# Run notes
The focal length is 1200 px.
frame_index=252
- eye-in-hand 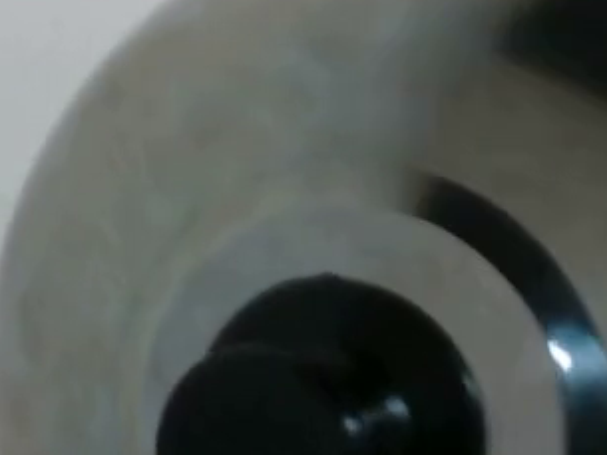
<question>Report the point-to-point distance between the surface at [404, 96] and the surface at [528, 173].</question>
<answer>21 mm.</answer>
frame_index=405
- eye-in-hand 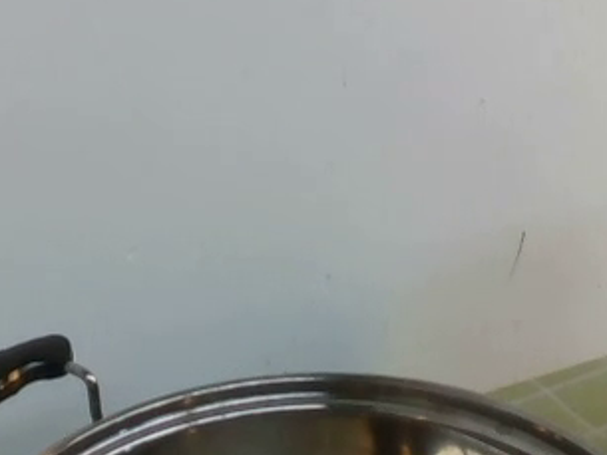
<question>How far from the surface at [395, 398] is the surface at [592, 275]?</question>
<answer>292 mm.</answer>
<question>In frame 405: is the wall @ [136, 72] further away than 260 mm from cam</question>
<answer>Yes.</answer>
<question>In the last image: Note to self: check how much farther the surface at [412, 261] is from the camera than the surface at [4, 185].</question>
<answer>126 mm.</answer>
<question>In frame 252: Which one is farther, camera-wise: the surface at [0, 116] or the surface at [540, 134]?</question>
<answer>The surface at [0, 116].</answer>
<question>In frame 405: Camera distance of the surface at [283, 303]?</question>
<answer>649 mm.</answer>
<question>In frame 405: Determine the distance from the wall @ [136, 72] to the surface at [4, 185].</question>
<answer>81 mm.</answer>
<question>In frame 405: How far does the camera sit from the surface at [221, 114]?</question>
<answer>590 mm.</answer>
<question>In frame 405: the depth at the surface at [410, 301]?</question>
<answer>688 mm.</answer>
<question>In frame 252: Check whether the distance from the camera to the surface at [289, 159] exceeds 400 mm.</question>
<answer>No.</answer>
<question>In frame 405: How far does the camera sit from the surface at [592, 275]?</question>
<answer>739 mm.</answer>
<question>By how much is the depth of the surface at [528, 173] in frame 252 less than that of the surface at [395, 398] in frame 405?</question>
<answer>319 mm.</answer>
